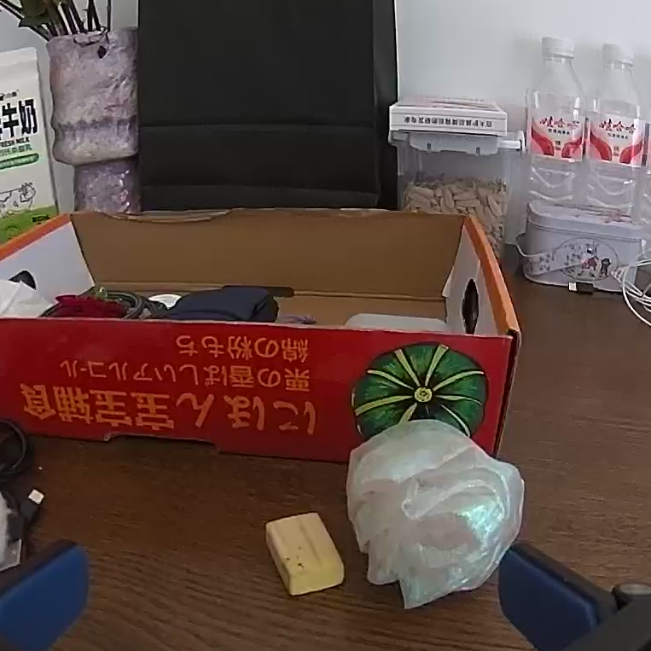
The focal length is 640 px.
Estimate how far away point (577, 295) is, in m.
0.506
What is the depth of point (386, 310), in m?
0.472
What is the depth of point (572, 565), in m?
0.235
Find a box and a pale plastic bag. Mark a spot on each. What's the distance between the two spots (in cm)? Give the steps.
Box: pixel (268, 388), depth: about 28.5 cm
Pale plastic bag: pixel (433, 508), depth: about 19.5 cm
Gap across the image: about 6.8 cm
Depth gap = 28.5 - 19.5 = 9.0 cm
Straight-line distance = sqrt(gap across the image^2 + depth gap^2) = sqrt(6.8^2 + 9.0^2) = 11.3 cm
